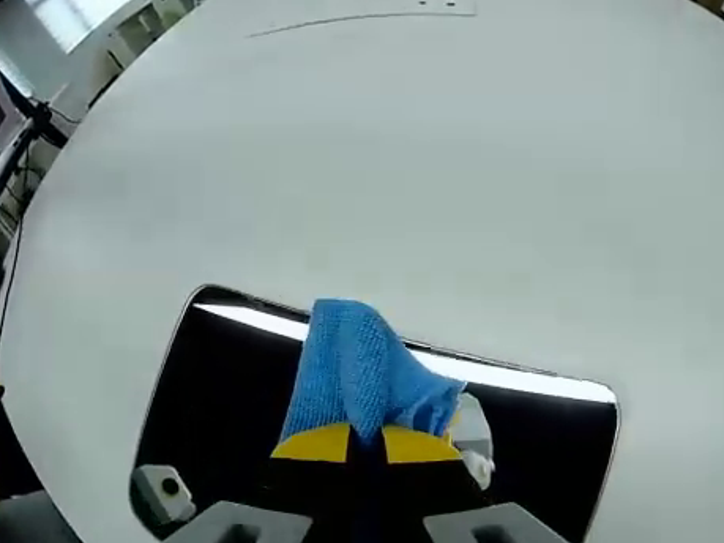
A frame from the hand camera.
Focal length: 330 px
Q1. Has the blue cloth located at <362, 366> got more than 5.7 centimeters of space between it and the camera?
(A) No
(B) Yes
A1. B

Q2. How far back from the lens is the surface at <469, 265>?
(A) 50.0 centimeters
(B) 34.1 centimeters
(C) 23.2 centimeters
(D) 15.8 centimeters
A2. D

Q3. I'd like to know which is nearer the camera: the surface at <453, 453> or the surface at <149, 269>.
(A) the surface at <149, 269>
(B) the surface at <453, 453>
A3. B

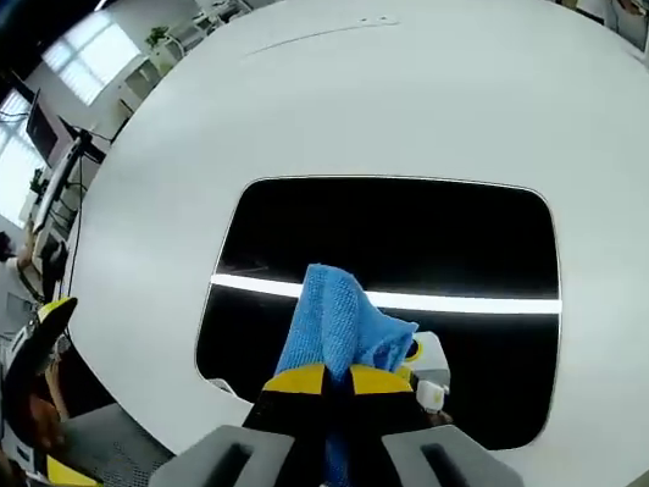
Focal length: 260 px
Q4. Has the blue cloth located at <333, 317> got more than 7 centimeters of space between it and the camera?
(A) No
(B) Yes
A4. B

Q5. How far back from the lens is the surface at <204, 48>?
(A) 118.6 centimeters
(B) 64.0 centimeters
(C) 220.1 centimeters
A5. B

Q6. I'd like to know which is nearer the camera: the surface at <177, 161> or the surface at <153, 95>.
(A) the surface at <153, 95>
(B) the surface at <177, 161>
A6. B

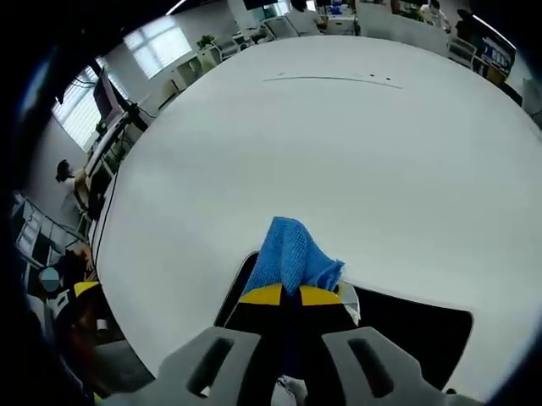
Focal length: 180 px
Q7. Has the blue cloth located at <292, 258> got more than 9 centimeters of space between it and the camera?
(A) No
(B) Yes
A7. B

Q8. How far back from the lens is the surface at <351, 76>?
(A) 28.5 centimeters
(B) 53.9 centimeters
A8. A

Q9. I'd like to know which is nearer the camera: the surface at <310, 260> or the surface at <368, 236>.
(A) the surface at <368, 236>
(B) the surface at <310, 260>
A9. B

